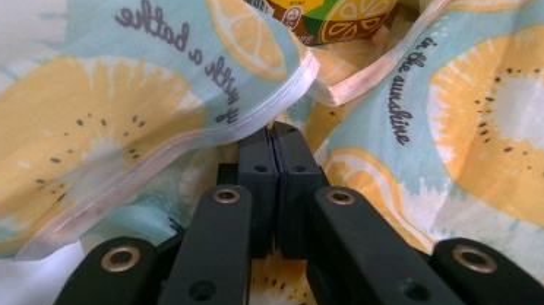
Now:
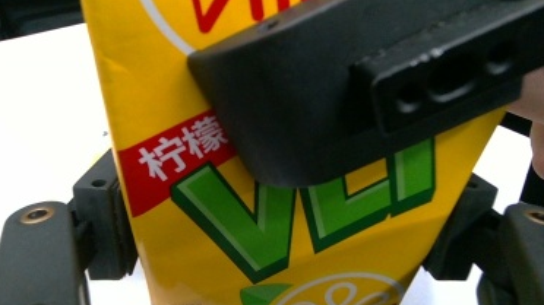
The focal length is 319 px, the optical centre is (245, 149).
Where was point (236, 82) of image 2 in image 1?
moved
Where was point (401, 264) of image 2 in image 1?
moved
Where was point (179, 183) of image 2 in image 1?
moved
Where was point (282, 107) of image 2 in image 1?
moved
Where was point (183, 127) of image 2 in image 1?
moved
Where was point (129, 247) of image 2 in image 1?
on the gripper
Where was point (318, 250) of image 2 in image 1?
moved
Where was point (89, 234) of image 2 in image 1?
on the gripper
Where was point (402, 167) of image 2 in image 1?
out of view
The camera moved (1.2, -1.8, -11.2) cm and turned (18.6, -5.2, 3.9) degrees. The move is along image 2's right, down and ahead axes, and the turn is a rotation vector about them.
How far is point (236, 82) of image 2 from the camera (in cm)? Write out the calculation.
In image 1: it moved, so can't triangulate
Depth by eye ≈ 4.2 cm
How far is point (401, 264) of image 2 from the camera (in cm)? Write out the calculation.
In image 1: it moved, so can't triangulate
Depth by eye ≈ 7.7 cm
